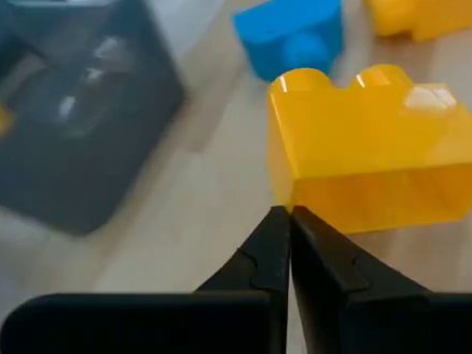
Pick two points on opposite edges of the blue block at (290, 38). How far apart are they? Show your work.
Actual size ≈ 5.7 cm
Edges: (247, 56), (341, 19)
Apparent size = √((341 − 247)² + (56 − 19)²) = 101 px
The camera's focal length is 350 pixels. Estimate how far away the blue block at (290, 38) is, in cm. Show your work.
Depth = focal length × actual size / apparent size = 350 × 5.7 / 101 = 19.8 cm
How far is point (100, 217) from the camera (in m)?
0.189
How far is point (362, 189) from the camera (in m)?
0.112
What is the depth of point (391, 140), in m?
0.117
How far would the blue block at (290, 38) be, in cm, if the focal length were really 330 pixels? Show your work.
Depth = focal length × actual size / apparent size = 330 × 5.7 / 101 = 18.6 cm
